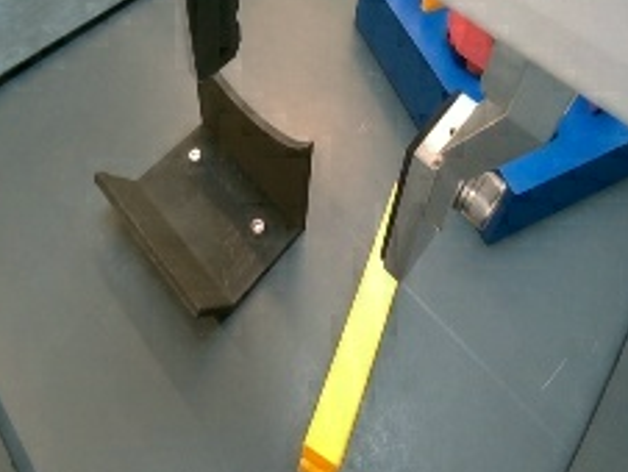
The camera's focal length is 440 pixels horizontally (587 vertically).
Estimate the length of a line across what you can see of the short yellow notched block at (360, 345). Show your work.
Physical span ≈ 2.1 cm
Edge pixels: (339, 338), (375, 351)
Span in the image = sqrt((375 - 339)^2 + (351 - 338)^2) = 38 px
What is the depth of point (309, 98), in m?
0.410
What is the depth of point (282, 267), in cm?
32.9
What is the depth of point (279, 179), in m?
0.325
